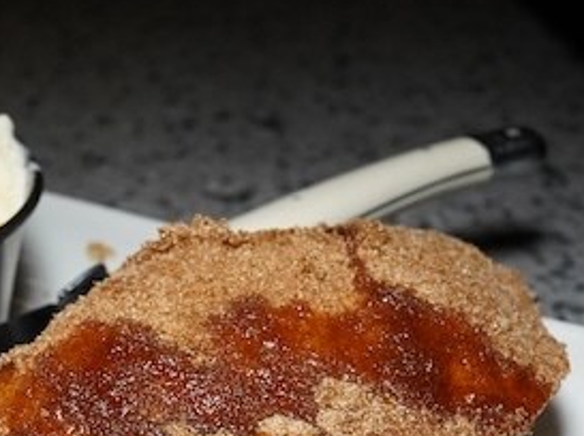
Depth reading at the white knife handle, in millimeters? Digits only.
396
